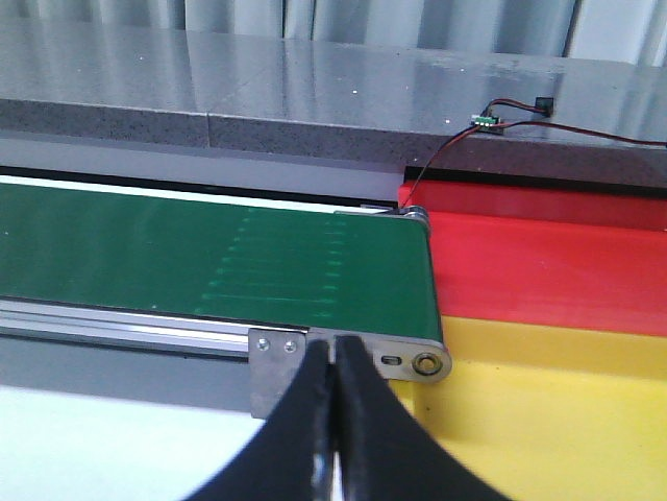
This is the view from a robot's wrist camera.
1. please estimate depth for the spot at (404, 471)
The depth is 6.6cm.
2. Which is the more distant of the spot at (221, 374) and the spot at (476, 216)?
I think the spot at (476, 216).
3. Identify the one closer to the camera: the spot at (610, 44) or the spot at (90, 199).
the spot at (90, 199)
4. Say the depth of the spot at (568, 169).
About 54.0cm.
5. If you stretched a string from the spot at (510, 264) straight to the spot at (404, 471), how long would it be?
About 45.7cm, straight-line.
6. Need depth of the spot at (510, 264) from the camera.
49.3cm, roughly.
